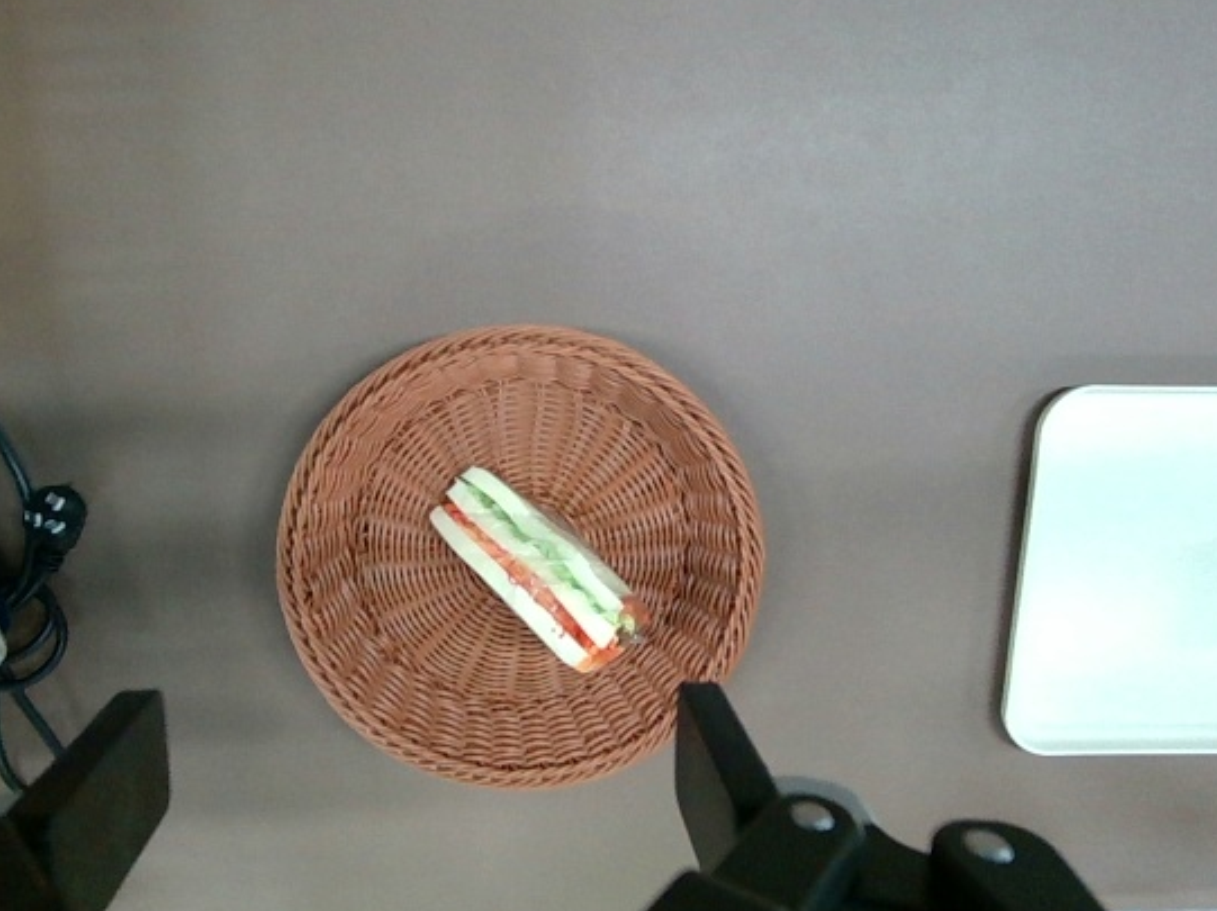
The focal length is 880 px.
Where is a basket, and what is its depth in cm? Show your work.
Location: (361, 621)
Endpoints: (277, 557), (763, 557)
Apparent size = 763 - 277 = 486 px
Physical size ~ 29.3 cm
Distance = focal length * physical size / apparent size = 880 * 29.3 / 486 = 53.1 cm
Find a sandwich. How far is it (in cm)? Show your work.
Location: (538, 570)
Endpoints: (503, 602), (569, 537)
Apparent size = sqrt((569 - 503)**2 + (602 - 537)**2) = 93 px
Physical size ~ 5.2 cm
Distance = focal length * physical size / apparent size = 880 * 5.2 / 93 = 49.2 cm
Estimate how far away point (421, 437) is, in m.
0.554
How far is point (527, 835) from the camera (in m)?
0.624
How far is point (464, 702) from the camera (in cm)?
58.2
